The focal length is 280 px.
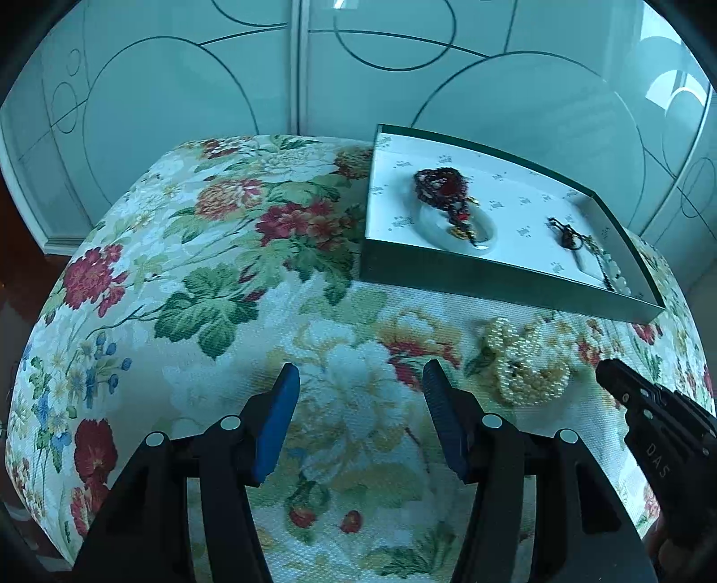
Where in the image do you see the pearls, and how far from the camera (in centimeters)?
(529, 363), 14.3 centimeters

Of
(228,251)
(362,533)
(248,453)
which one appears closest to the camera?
(248,453)

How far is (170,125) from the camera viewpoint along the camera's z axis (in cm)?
31.0

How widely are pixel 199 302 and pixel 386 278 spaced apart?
0.121 meters

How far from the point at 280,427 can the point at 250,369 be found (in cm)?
5.6

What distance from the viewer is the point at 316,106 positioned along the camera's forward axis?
30.8cm

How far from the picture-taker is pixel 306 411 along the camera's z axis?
0.407 ft

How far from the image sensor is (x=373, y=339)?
0.151 m

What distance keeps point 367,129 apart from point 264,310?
0.310 m

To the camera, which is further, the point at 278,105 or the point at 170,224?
the point at 278,105

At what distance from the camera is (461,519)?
0.095m

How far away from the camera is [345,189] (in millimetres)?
234

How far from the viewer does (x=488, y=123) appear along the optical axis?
293 millimetres

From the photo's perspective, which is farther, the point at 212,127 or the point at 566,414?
the point at 212,127

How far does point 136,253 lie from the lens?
173mm

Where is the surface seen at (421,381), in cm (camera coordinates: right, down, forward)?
(3.2, 4.3, 13.8)

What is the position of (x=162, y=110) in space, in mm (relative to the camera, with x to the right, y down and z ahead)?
(-333, -318, 285)

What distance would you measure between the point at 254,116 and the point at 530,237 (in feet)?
1.310
